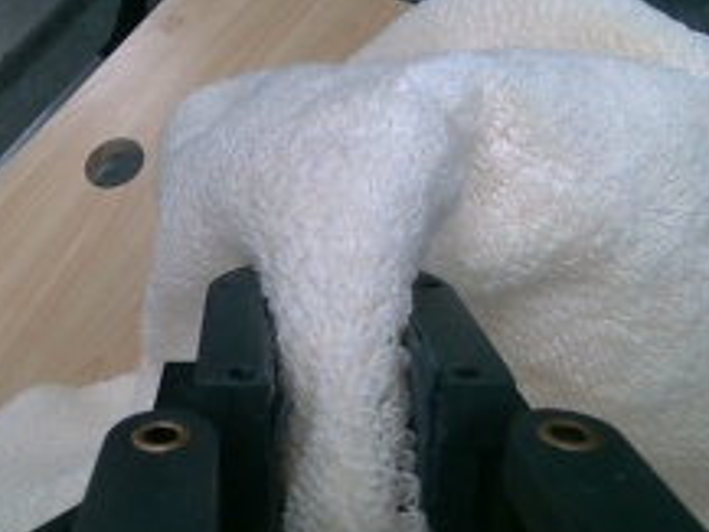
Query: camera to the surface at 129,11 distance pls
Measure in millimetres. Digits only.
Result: 1440
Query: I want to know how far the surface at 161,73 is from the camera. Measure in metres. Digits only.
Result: 0.583
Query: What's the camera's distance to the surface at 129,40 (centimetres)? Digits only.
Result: 60.7
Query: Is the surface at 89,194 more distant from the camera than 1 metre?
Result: No.
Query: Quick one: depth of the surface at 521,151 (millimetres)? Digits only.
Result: 99
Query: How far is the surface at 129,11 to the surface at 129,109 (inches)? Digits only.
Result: 39.6
